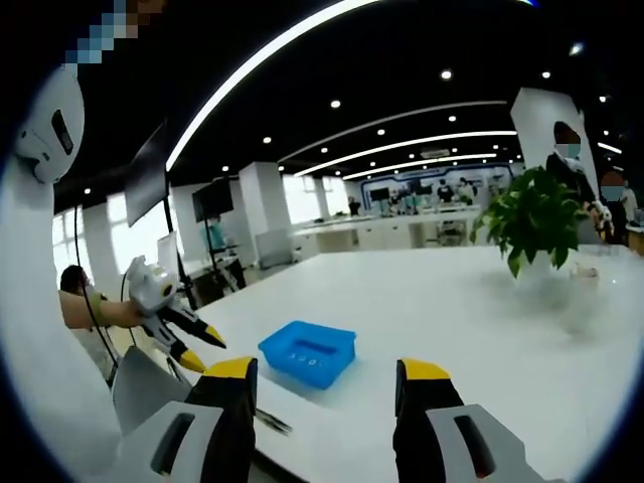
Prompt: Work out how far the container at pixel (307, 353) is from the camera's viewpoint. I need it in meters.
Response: 0.42m

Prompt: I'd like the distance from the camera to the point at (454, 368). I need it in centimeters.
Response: 28cm

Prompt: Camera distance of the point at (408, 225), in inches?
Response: 104in

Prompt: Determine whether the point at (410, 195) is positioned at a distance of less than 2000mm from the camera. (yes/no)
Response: no

